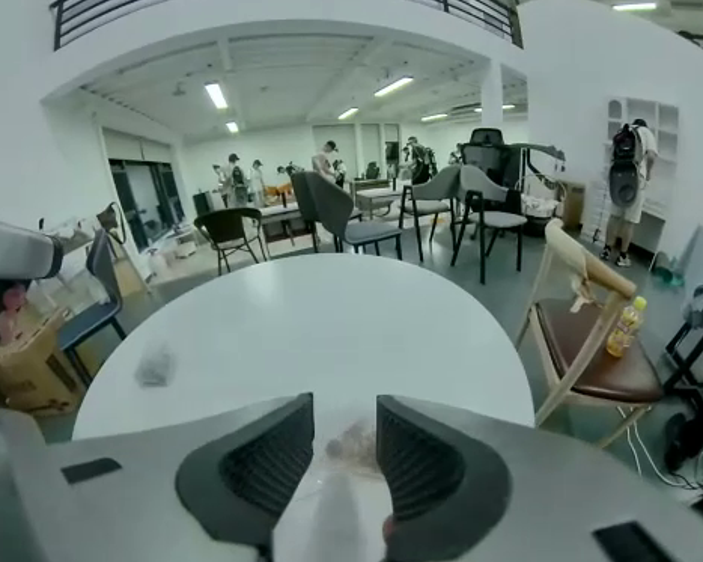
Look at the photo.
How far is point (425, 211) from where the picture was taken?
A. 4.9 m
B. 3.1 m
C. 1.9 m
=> C
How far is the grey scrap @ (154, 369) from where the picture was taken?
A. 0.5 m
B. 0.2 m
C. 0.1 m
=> B
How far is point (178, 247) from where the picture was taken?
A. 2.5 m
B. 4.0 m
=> B
